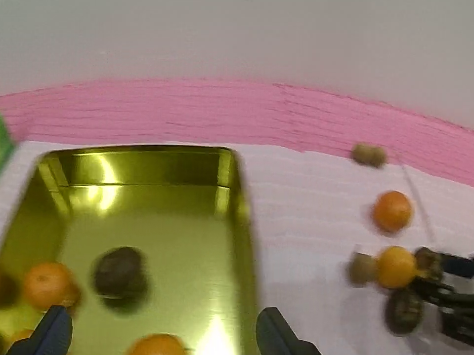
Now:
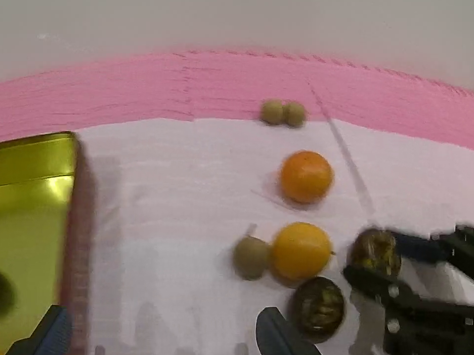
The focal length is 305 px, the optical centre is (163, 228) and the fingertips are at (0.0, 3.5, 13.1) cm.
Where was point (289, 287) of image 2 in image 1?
[384, 294]
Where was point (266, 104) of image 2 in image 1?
[358, 146]
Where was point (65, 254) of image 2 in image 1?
[238, 258]
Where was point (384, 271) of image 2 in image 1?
[433, 278]
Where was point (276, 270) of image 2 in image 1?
[380, 281]
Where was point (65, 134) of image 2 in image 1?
[222, 148]
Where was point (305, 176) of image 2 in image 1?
[395, 211]
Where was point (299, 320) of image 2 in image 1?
[392, 318]
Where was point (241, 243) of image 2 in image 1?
[356, 259]
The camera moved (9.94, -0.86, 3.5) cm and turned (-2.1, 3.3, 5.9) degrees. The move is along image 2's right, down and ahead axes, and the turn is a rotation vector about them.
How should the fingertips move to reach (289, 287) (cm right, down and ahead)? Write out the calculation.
In image 1: (384, 294)
Lens distortion: too large to triangulate
Depth by eye ≈ 18.4 cm
Right of the camera ≈ 8.2 cm
Down from the camera ≈ 3.8 cm
Offset = (right, down, depth) - fingertips = (8.2, 3.8, 18.4) - (0.0, 3.5, 13.1) = (8.2, 0.3, 5.3) cm
If I closed now, would that point be between the fingertips? no
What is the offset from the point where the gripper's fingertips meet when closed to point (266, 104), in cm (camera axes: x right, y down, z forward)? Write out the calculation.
In image 1: (358, 146)
Lens distortion: too large to triangulate
Depth by eye ≈ 26.4 cm
Right of the camera ≈ 10.0 cm
Down from the camera ≈ -12.0 cm
Offset = (right, down, depth) - fingertips = (10.0, -12.0, 26.4) - (0.0, 3.5, 13.1) = (10.0, -15.5, 13.3) cm
If I closed now, would that point be between the fingertips? no
